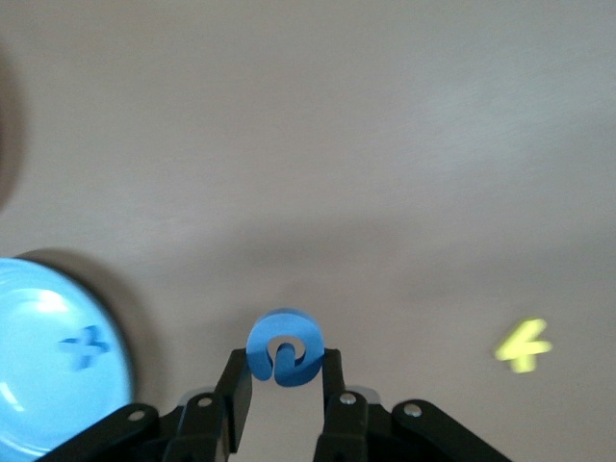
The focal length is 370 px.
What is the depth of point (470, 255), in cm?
25.0
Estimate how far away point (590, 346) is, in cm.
24.4
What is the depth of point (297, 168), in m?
0.262
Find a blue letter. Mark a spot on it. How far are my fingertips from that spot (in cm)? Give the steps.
Where the fingertips would meet: at (285, 368), depth ~ 16.4 cm
Blue letter: at (284, 349), depth ~ 14.6 cm
Forward = object depth - fingertip depth = 14.6 - 16.4 = -1.8 cm
Right of the fingertips ~ 0.1 cm
Down from the fingertips ~ -1.4 cm
Total distance = sqrt(forward**2 + right**2 + down**2) = sqrt((-1.8)**2 + 0.1**2 + (-1.4)**2) = 2.3 cm
